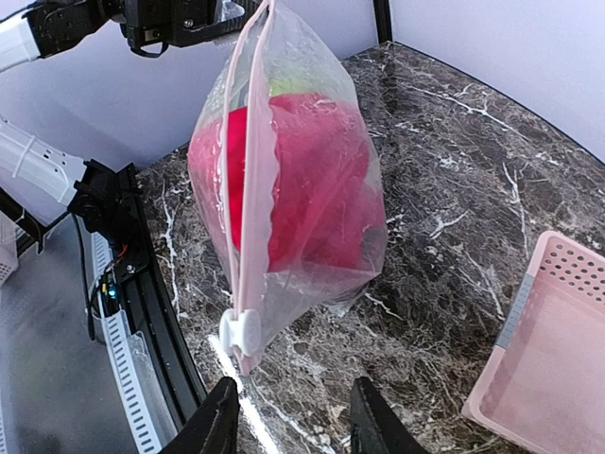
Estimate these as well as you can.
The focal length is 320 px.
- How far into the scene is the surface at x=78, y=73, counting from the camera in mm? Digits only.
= 473
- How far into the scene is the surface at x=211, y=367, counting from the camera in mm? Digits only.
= 364
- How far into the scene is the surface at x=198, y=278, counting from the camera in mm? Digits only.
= 443
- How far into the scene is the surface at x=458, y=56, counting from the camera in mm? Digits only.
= 585
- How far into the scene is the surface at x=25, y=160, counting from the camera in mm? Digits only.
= 333
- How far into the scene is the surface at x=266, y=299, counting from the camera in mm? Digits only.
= 120
